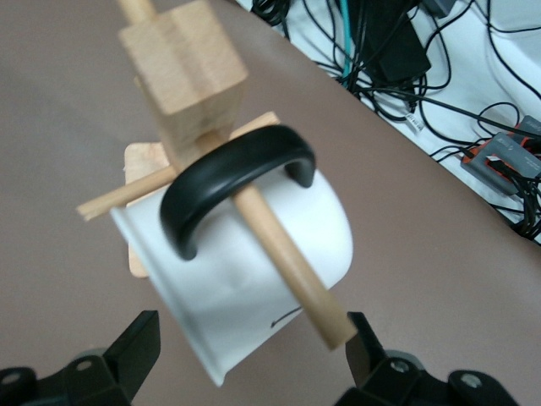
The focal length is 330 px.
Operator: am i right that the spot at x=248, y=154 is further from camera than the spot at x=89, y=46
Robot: No
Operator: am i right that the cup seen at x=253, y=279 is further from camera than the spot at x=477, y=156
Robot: No
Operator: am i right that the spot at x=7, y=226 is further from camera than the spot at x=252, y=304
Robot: Yes
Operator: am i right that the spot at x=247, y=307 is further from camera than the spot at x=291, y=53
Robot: No
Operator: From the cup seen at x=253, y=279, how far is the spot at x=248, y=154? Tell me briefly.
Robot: Between the cup seen at x=253, y=279 and the spot at x=248, y=154, the distance is 52 mm.
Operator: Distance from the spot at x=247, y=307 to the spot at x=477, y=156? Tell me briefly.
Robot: distance from the spot at x=477, y=156 to the spot at x=247, y=307 is roughly 500 mm
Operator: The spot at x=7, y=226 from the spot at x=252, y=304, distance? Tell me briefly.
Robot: The spot at x=7, y=226 and the spot at x=252, y=304 sit about 376 mm from each other.
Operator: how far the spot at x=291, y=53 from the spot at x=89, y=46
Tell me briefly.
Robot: The spot at x=291, y=53 and the spot at x=89, y=46 sit about 263 mm from each other.
